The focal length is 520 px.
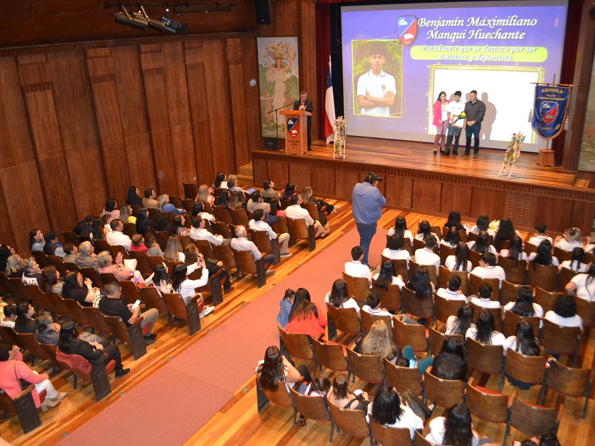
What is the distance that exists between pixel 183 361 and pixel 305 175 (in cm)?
670

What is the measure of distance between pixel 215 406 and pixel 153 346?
1497 millimetres

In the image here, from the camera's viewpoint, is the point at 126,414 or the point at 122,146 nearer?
the point at 126,414

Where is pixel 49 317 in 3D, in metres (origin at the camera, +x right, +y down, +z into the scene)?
(-2.72, 1.04, 5.63)

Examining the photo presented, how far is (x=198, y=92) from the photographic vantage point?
12.2m

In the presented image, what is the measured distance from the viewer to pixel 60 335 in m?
5.41

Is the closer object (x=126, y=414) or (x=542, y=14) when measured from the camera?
(x=126, y=414)

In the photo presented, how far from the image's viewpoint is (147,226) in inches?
341

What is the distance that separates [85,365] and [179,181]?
7.11 metres

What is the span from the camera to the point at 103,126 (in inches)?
403

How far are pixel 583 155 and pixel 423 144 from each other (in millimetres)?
3558

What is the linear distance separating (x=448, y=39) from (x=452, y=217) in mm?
5375

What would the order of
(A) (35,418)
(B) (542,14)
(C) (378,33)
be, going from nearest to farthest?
(A) (35,418), (B) (542,14), (C) (378,33)

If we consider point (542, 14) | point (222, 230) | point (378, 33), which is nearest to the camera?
point (222, 230)

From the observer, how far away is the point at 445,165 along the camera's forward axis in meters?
10.7

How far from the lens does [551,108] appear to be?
9821 mm

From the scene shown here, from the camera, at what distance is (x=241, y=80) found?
13.3 metres

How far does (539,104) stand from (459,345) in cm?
696

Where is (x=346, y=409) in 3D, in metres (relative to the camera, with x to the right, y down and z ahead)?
(0.41, 1.58, 4.40)

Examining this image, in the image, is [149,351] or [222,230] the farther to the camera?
[222,230]

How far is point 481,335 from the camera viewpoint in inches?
203

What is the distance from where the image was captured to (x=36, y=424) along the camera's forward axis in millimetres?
5265

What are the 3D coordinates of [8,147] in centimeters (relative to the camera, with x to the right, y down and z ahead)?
(-489, -128, 869)
